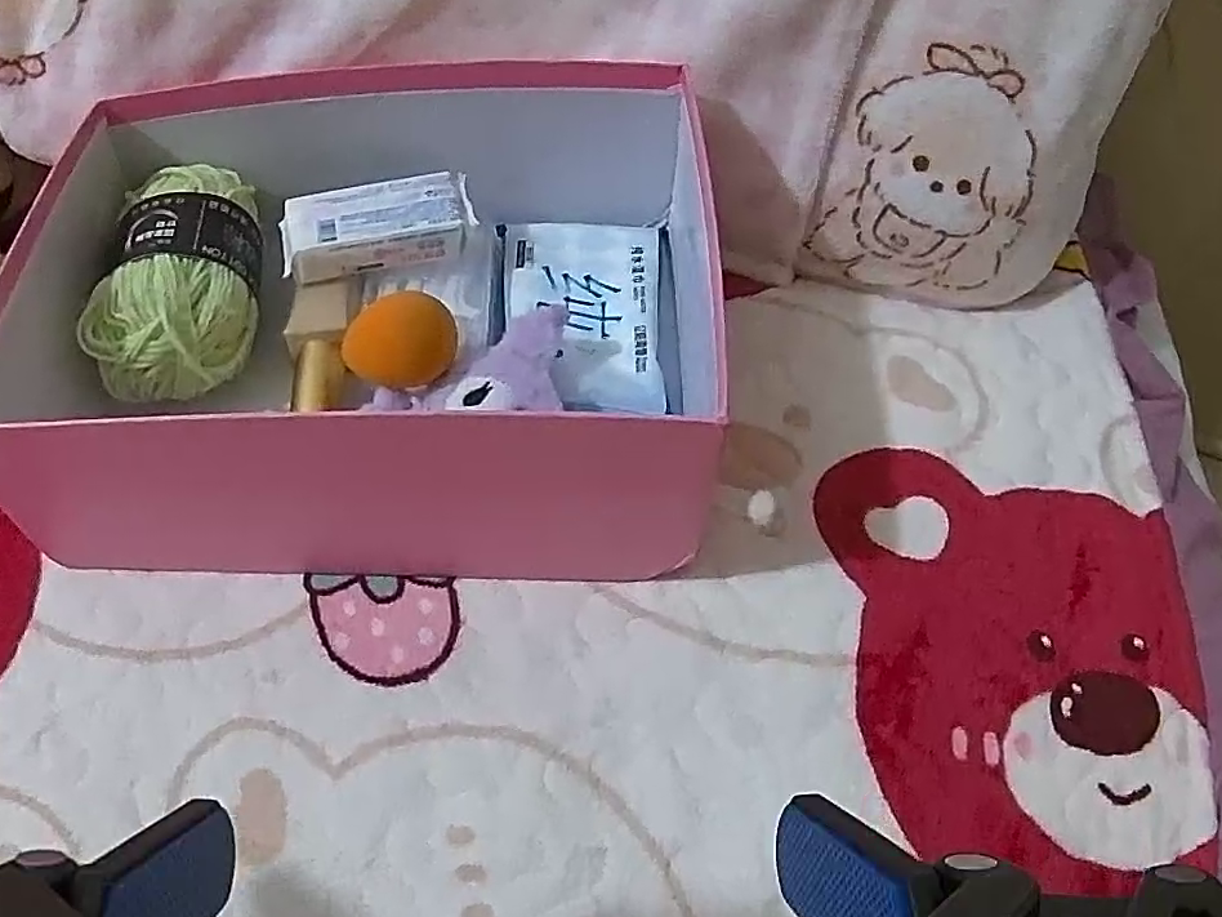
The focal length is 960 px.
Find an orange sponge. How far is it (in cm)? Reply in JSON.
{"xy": [404, 338], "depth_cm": 37.2}
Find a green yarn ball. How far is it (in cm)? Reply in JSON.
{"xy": [168, 326], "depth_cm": 38.0}
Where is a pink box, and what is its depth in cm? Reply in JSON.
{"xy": [226, 484], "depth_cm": 33.2}
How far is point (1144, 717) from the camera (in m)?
0.330
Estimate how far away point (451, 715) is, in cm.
36.1
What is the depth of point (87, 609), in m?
0.389
